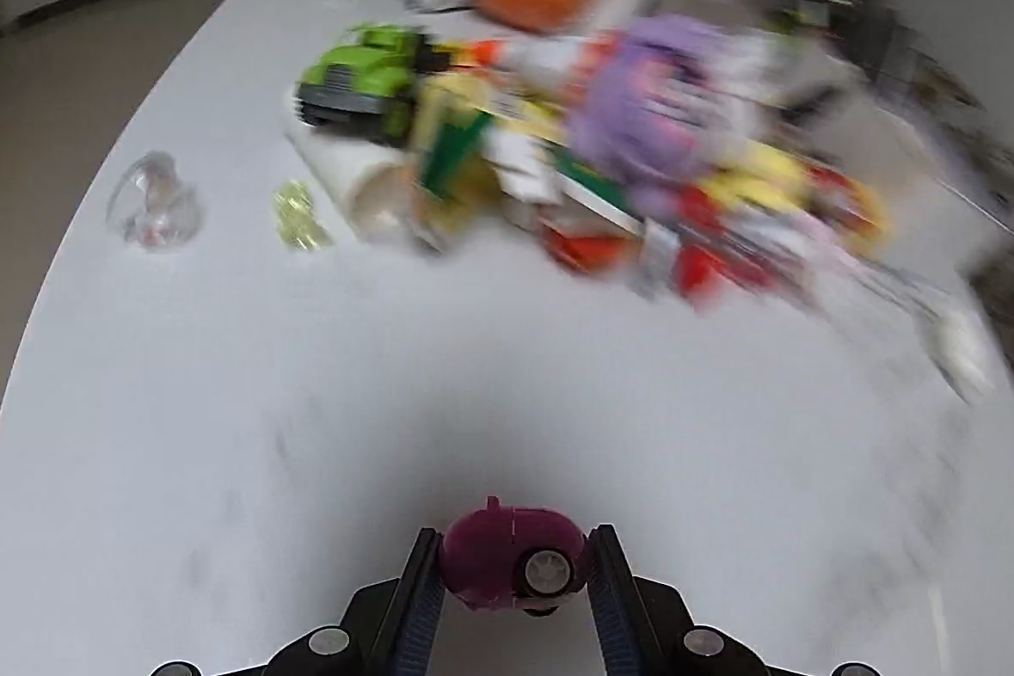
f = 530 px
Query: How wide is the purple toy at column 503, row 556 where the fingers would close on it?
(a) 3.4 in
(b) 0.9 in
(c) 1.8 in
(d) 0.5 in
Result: (b)
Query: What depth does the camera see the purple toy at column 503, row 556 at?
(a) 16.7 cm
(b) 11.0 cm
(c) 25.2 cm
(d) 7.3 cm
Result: (b)
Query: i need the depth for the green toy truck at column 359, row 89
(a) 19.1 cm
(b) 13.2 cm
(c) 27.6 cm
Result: (a)
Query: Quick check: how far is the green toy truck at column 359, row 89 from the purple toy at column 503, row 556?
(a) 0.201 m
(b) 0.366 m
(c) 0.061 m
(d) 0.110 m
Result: (a)
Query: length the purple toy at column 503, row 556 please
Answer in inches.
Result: 1.2 in
